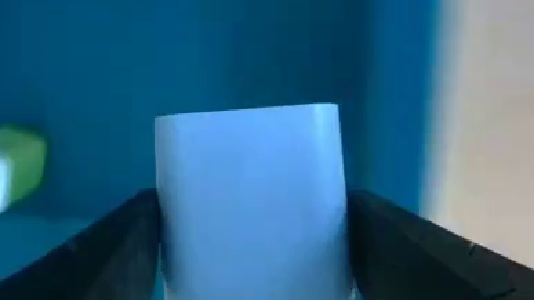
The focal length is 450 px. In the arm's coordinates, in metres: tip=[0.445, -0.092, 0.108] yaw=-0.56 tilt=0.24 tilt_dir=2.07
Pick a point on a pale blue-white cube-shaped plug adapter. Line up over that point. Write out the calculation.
Pale blue-white cube-shaped plug adapter: pixel (251, 208)
Where the gripper would land: (263, 214)
Error right in the image ≈ -0.001 m
Error up in the image ≈ 0.006 m
Image right, in the arm's axes = (cos(yaw), sin(yaw)) = (cos(-0.56), sin(-0.56)) = (0.847, -0.531)
Image up, in the arm's axes = (-sin(yaw), cos(yaw)) = (0.531, 0.847)
Move = error right × image right + error up × image up = -0.001 × (0.847, -0.531) + 0.006 × (0.531, 0.847) = (0.002, 0.006) m
New position = tip + move = (0.445, -0.092) + (0.002, 0.006) = (0.447, -0.086) m
Length of the move = √(0.002² + 0.006²) = 0.006 m
Lined up before moving (within 0.02 m)? 0.006 < 0.02, so yes
